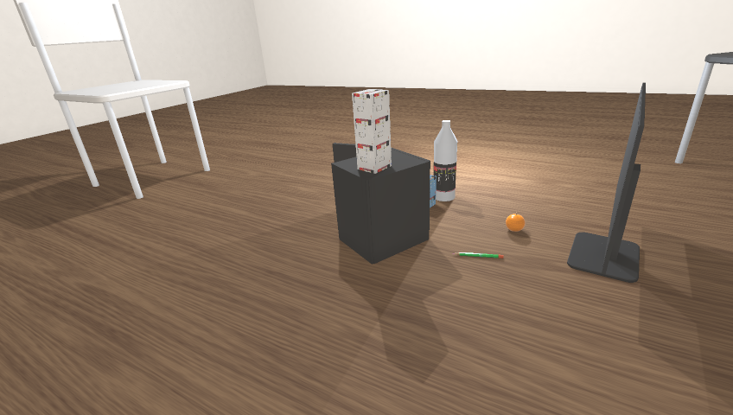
Tell me the distance from the viewpoint to the box located at (372, 130). 1011 mm
camera to the monitor located at (594, 245) distance pls 1144 mm
So how far away from us is the bottle located at (445, 162) in this picture? 1437 mm
Looking at this photo, would you say the surface at (436, 330) is nearer to the camera than the surface at (616, 137)? Reply YES or NO. YES
Give me the direct distance from the box located at (372, 130) to the monitor located at (594, 245). 761 mm
